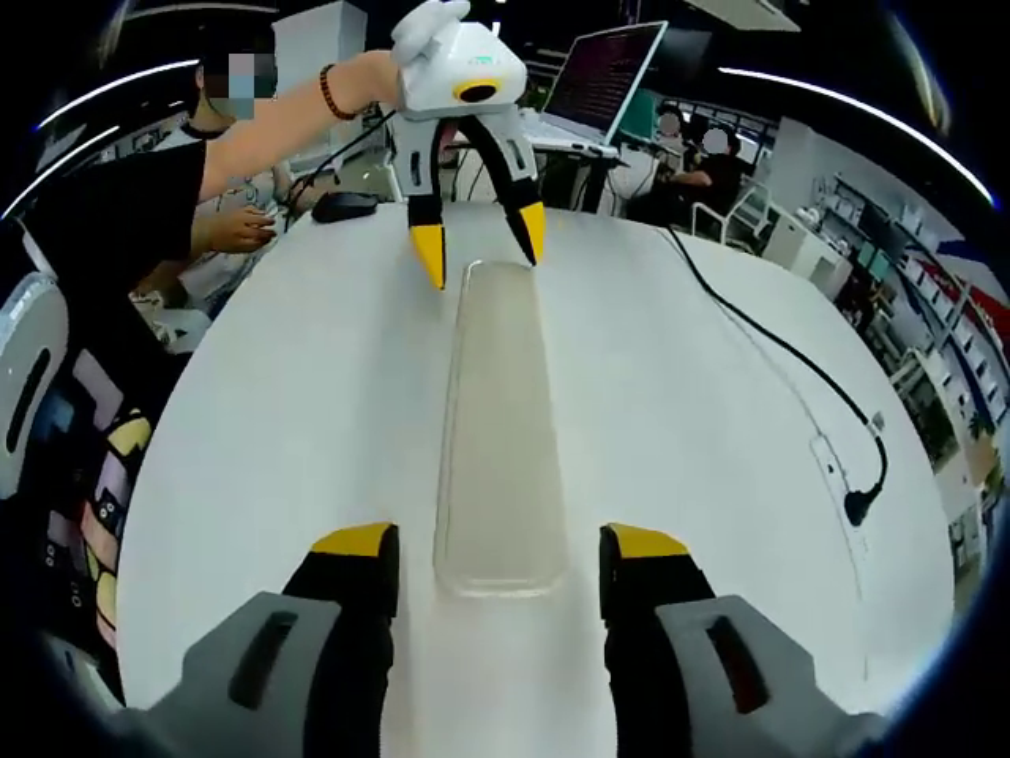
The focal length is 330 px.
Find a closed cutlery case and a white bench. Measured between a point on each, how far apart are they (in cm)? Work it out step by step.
Closed cutlery case: at (504, 435), depth: about 19.1 cm
White bench: at (710, 474), depth: about 18.6 cm
Gap across the image: about 14.3 cm
Depth gap = 19.1 - 18.6 = 0.5 cm
Distance = sqrt(gap across the image^2 + depth gap^2) = sqrt(14.3^2 + 0.5^2) = 14.3 cm
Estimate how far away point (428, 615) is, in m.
0.121
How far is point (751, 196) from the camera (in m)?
2.117
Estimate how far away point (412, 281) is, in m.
0.288
